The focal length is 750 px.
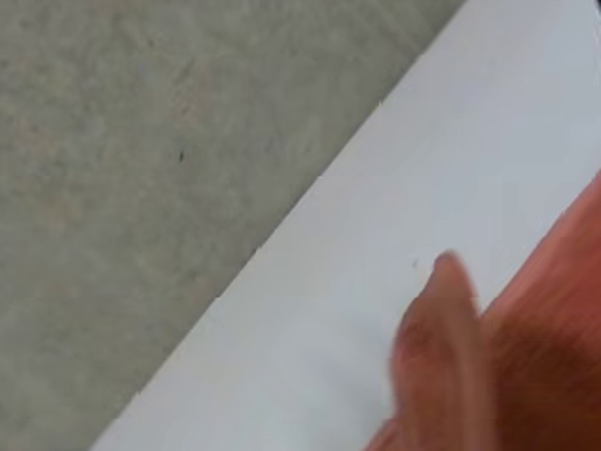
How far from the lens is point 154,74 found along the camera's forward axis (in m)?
0.587

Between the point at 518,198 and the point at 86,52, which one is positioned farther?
the point at 86,52

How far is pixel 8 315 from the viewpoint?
0.582m

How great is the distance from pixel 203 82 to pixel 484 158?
0.261m

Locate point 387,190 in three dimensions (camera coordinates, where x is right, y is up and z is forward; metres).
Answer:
(0.058, 0.025, 0.507)

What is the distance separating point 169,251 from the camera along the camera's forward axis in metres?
0.612

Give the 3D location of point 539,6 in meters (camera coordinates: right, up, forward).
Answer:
(0.167, 0.154, 0.517)

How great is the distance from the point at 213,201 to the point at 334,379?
10.16 inches

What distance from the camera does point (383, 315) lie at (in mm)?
403

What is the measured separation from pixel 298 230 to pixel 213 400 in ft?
0.506

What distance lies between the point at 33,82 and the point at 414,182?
302mm

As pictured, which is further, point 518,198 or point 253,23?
point 253,23

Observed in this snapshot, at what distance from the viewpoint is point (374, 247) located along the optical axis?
0.465 m

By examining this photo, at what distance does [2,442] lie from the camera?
59.6cm

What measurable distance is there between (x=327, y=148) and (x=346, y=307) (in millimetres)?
228

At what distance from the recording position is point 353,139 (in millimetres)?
634

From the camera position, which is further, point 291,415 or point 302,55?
point 302,55

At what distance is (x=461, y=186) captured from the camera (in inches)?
16.97

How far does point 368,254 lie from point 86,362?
0.273m

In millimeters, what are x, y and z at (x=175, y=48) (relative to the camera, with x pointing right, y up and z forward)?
(-101, 144, 589)

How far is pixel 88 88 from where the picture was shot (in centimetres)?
57.3
